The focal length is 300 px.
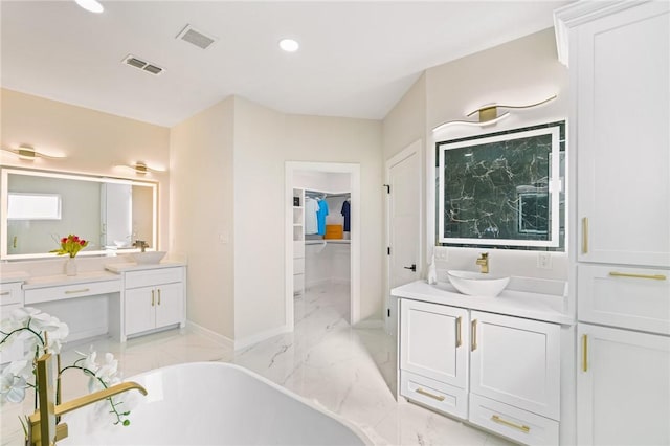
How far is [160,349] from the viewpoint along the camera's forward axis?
3.19 metres

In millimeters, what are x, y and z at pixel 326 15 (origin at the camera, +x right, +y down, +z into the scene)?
(-59, -1379, 1974)

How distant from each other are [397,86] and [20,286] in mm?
3970

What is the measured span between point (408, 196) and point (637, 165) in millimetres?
1801

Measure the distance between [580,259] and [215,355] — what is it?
3148 mm

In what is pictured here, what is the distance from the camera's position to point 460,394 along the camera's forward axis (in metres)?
1.94

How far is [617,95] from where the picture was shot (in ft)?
4.93

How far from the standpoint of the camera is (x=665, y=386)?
4.51 ft

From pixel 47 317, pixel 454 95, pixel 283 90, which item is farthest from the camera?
pixel 283 90

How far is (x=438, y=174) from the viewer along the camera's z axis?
8.50 feet

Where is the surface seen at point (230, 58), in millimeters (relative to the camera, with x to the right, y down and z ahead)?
(-873, -1383, 2494)

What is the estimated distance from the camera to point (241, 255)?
3238 millimetres

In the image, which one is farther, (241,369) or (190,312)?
(190,312)

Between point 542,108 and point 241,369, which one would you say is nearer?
point 241,369

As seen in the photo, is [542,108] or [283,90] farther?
[283,90]

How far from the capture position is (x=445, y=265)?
98.7 inches

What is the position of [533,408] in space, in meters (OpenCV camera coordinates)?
(1.12, 1.05, 1.68)

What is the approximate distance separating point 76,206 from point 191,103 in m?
1.77

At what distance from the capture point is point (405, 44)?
90.0 inches

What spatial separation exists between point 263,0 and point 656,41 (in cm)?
209

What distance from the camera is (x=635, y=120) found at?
1.46 metres

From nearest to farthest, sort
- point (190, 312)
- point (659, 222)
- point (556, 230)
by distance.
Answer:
point (659, 222)
point (556, 230)
point (190, 312)

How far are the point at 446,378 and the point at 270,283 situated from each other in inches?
86.1
